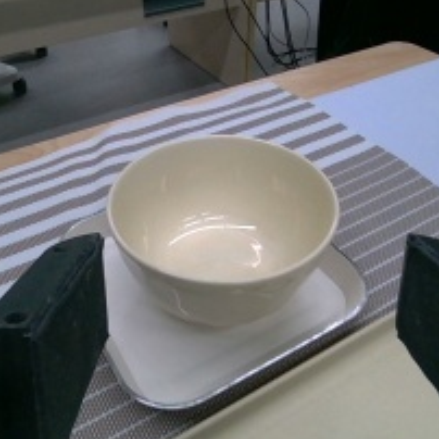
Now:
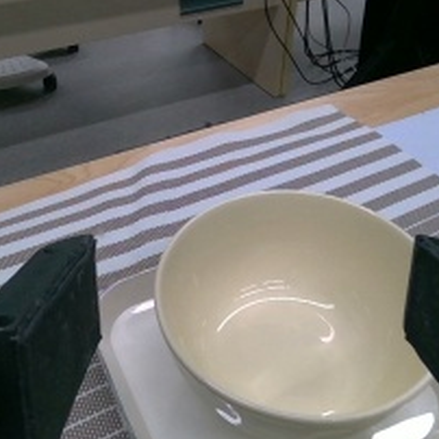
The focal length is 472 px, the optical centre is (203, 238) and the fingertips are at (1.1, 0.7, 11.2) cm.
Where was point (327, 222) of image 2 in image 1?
[251, 160]
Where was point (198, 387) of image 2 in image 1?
[152, 282]
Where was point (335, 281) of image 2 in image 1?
[262, 209]
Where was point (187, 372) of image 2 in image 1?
[142, 270]
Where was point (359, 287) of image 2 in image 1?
[280, 212]
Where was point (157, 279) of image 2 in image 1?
[108, 209]
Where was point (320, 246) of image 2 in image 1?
[247, 180]
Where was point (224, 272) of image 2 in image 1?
[168, 204]
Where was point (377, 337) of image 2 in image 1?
[293, 248]
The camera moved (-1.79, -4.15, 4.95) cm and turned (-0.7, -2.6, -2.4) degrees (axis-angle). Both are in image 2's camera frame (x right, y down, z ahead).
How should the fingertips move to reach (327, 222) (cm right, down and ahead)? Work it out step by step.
Same point in image 1: (251, 160)
Lens distortion: small
Without the rotation = (251, 160) rotated by (0.7, 2.6, 2.4) degrees = (276, 156)
Parallax in y = 156 − 222 = -66 px
Pixels from centre = 156 − 238 = -82 px
Depth = (focal length × move down − pixels from centre × move ahead) ÷ parallax = (472 × (-4.15) − (-82) × 4.95) ÷ (-66) = (-1958.8 − (-405.9)) ÷ (-66) = -1552.9 ÷ (-66) = 23.5 cm
Right of the camera = (x − centre x) × depth ÷ focal length = (327 − 203) × 23.5 ÷ 472 = 6.2 cm
Down from the camera = (y − centre y) × depth ÷ focal length = (222 − 238) × 23.5 ÷ 472 = -0.8 cm
From the fingertips = (right, down, depth) − fingertips = (6.2, -0.8, 23.5) − (1.1, 0.7, 11.2) = (5.1, -1.5, 12.3) cm
Is that point where the fingertips would close? no
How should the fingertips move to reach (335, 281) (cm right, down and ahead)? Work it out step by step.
Same point in image 1: (262, 209)
Lens distortion: small
Without the rotation = (262, 209) rotated by (0.7, 2.6, 2.4) degrees = (285, 206)
Parallax in y = 206 − 281 = -75 px
Pixels from centre = 206 − 238 = -32 px
Depth = (focal length × move down − pixels from centre × move ahead) ÷ parallax = (472 × (-4.15) − (-32) × 4.95) ÷ (-75) = (-1958.8 − (-158.4)) ÷ (-75) = -1800.4 ÷ (-75) = 24.0 cm
Right of the camera = (x − centre x) × depth ÷ focal length = (335 − 203) × 24.0 ÷ 472 = 6.7 cm
Down from the camera = (y − centre y) × depth ÷ focal length = (281 − 238) × 24.0 ÷ 472 = 2.2 cm
From the fingertips = (right, down, depth) − fingertips = (6.7, 2.2, 24.0) − (1.1, 0.7, 11.2) = (5.6, 1.5, 12.8) cm
Is that point where the fingertips would close? no
